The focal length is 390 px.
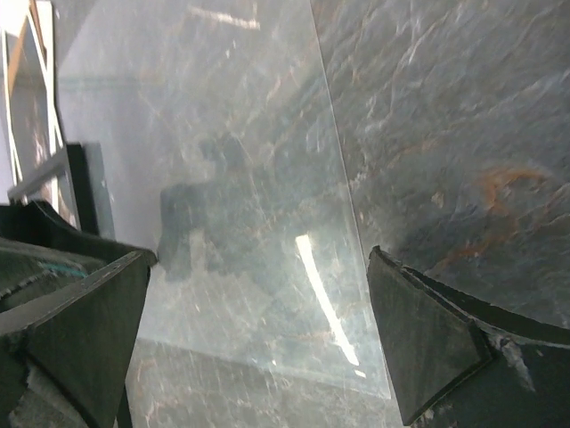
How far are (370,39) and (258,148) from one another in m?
0.08

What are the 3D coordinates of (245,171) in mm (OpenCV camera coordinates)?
(-22, -24, 214)

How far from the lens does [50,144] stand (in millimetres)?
489

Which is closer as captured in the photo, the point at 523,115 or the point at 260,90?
the point at 523,115

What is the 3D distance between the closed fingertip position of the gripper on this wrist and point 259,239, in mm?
64

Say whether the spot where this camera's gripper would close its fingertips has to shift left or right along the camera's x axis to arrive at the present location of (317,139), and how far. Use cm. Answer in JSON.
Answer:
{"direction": "right", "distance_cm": 2.6}

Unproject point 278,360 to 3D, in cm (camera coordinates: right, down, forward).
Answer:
(-0.4, 8.2, 21.6)

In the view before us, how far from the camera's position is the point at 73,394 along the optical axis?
8.6 centimetres

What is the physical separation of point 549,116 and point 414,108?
0.135 feet

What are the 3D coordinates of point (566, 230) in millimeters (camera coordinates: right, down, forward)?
(81, 5, 116)

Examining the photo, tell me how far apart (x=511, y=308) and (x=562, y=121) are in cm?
5.9

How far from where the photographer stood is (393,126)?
14.9 centimetres

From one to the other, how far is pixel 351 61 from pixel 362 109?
0.79 inches

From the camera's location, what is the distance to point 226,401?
0.26 metres

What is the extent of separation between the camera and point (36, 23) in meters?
0.46

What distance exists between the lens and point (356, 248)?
168mm

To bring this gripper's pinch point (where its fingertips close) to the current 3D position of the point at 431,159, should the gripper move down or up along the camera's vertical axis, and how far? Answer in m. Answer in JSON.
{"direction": "up", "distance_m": 0.037}

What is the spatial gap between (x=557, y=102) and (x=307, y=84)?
0.10m

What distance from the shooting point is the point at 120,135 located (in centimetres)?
32.6

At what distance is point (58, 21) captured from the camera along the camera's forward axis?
1.330ft

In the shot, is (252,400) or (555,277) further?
(252,400)

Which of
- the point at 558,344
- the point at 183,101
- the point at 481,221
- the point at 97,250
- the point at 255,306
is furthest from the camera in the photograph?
the point at 97,250

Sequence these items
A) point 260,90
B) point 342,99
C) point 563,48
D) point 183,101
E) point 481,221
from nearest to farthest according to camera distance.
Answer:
point 563,48 < point 481,221 < point 342,99 < point 260,90 < point 183,101

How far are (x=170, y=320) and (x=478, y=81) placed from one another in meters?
0.27

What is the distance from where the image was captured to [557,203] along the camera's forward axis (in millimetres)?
116

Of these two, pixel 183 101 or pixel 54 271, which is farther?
pixel 183 101

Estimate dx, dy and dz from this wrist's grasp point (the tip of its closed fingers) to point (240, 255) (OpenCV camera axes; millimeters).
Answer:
(-15, 7, 78)
